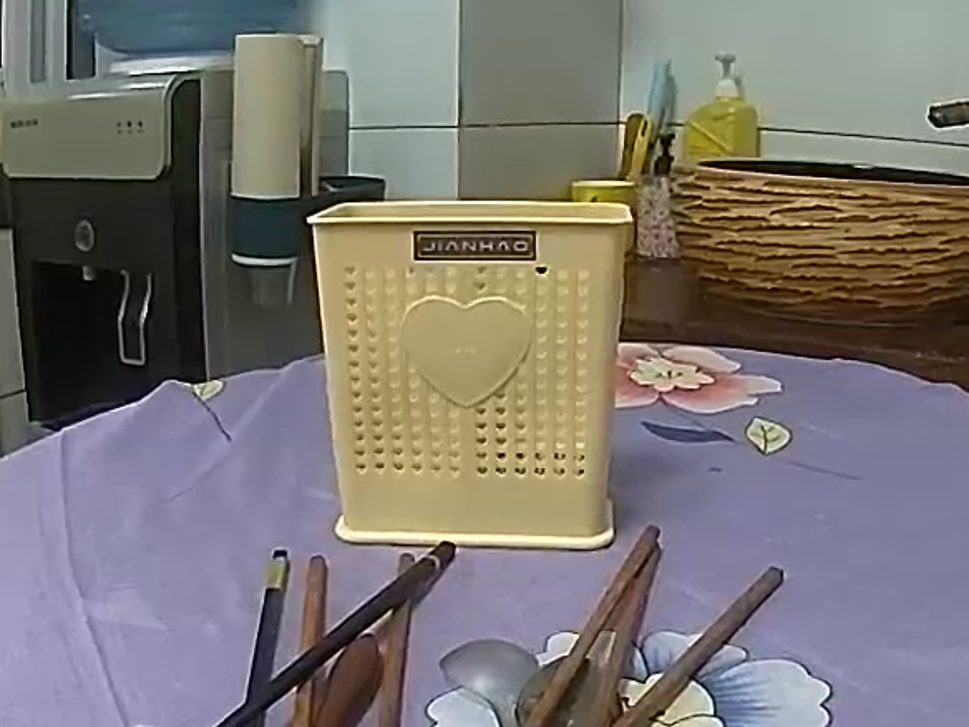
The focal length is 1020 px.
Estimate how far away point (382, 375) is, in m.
0.452
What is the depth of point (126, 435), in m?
0.598
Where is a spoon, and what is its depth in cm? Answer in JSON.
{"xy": [345, 687], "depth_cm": 33.9}
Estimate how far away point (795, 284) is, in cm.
95.8
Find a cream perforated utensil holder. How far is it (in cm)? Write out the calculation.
Location: (465, 321)
Opposite edges: (325, 370), (612, 376)
Apparent size = √((612 - 325)² + (376 - 370)²) = 287 px
Actual size ≈ 13.0 cm
Distance = focal length × actual size / apparent size = 1020 × 13.0 / 287 = 46.2 cm
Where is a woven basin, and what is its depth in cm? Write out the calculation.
Location: (807, 238)
Opposite edges: (841, 318), (850, 165)
Apparent size = √((850 - 841)² + (318 - 165)²) = 153 px
Actual size ≈ 14.6 cm
Distance = focal length × actual size / apparent size = 1020 × 14.6 / 153 = 97.3 cm
